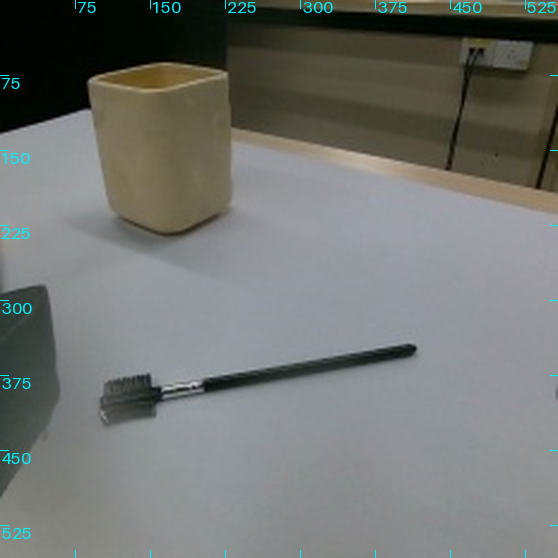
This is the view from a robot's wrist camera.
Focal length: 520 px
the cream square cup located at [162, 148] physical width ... 9.7cm.
